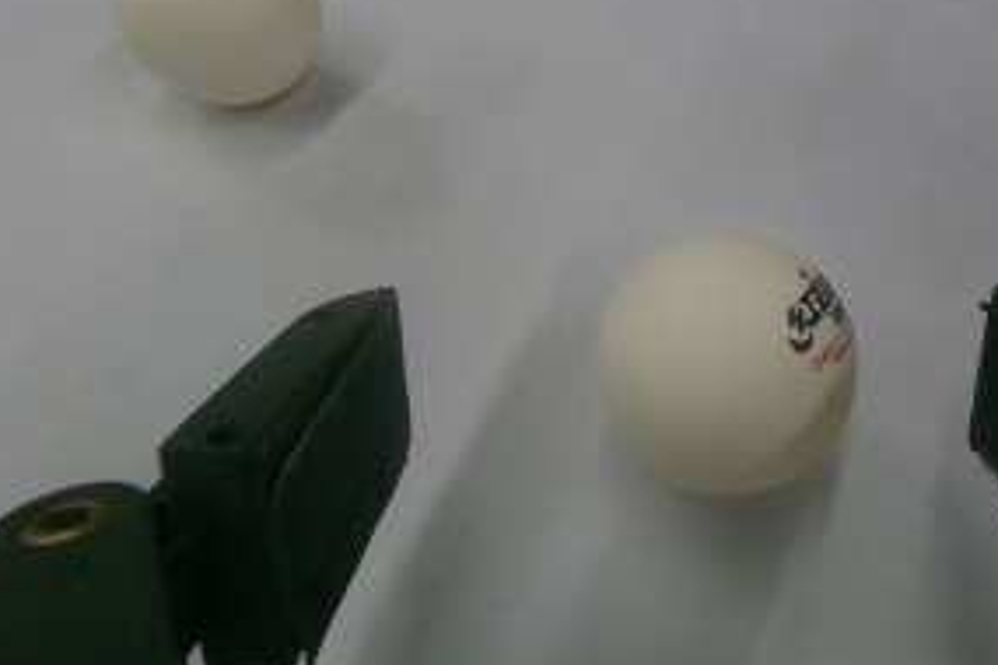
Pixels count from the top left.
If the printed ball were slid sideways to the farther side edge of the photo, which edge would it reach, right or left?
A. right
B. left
B
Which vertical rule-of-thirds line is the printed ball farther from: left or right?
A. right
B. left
B
